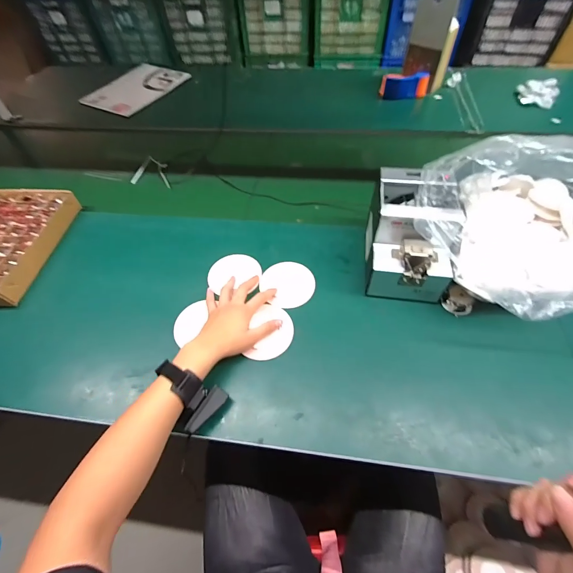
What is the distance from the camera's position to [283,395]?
467mm

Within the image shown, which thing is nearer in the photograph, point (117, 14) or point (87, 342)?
point (87, 342)

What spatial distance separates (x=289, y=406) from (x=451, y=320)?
0.31m

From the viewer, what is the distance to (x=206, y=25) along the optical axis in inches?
75.28

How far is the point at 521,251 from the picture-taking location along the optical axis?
521mm

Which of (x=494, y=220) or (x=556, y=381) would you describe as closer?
(x=556, y=381)

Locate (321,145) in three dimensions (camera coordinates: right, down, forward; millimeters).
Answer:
(93, -380, 833)

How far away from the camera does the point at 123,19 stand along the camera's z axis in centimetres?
194.8

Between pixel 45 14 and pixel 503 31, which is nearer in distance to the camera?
pixel 503 31

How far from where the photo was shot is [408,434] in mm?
429

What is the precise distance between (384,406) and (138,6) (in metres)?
2.59

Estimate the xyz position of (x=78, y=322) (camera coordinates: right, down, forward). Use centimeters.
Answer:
(-37.9, 6.6, 56.3)

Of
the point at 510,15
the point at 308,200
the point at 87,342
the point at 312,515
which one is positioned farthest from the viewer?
the point at 510,15

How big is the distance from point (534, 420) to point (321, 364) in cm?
30.3

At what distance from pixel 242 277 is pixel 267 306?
85mm

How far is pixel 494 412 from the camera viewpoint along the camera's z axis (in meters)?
0.44

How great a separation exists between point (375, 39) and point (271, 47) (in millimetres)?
683

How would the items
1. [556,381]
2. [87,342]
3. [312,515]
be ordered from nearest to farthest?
[556,381]
[87,342]
[312,515]

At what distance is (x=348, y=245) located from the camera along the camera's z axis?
2.075ft

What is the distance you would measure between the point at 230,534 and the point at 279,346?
1.070 feet

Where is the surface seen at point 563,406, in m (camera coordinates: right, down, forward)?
(0.386, 0.168, 0.430)

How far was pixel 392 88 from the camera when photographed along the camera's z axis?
970 mm

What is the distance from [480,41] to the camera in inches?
69.42
